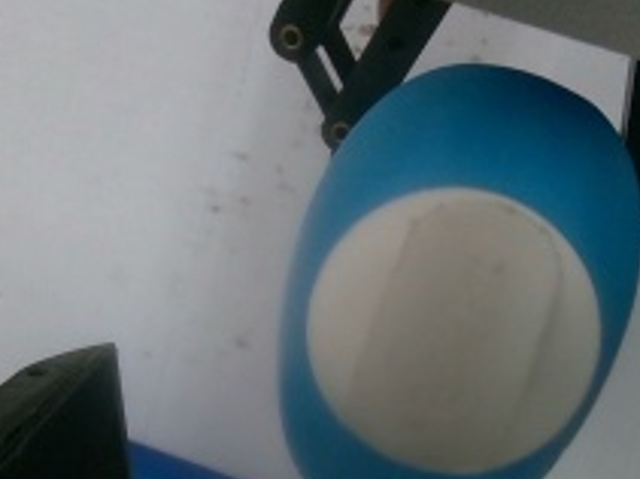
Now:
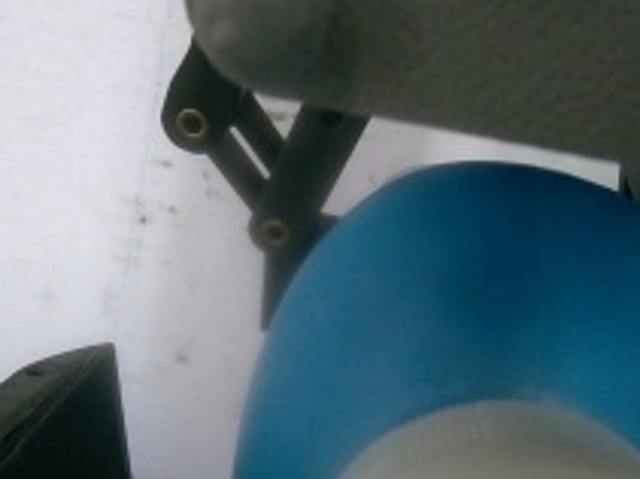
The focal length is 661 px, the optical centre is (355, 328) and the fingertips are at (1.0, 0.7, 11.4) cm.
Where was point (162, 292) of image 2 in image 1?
[226, 278]
